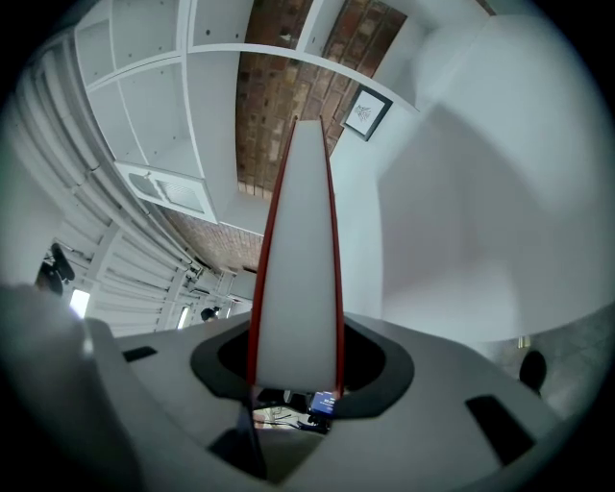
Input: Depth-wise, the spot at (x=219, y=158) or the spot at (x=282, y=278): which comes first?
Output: spot at (x=282, y=278)
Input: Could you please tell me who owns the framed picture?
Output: Sorry, I can't tell from the photo.
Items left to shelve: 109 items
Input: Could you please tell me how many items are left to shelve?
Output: 109 items
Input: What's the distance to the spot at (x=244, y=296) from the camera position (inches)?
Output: 94.8
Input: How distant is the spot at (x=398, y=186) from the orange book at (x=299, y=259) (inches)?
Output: 9.9
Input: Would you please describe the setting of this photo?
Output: An indoor room with white shelving and brickwork.
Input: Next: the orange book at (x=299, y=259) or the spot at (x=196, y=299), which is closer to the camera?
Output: orange book at (x=299, y=259)
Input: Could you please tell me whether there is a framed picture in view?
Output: Yes, there is a framed picture in view.
